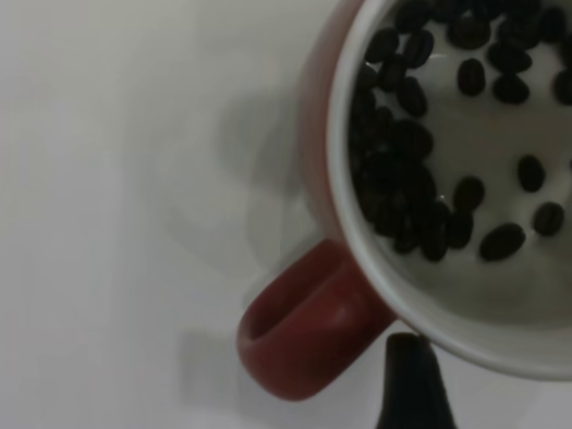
the surface at (163, 137) → the surface at (12, 175) length (m):
0.052
camera-to-surface at (12, 399) distance (m):
0.235
the surface at (163, 137) depth estimate (m):
0.220
the surface at (184, 171) distance from lens (m):
0.220
the surface at (12, 175) z distance from camera (m):
0.226
Distance (the surface at (184, 171), the surface at (12, 399)) (m):
0.100
